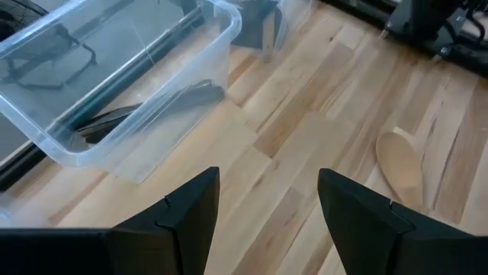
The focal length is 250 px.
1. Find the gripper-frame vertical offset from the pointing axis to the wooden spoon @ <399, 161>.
down: 10.7 cm
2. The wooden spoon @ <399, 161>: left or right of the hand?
right
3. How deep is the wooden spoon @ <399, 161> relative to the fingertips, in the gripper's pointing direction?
25.2 cm
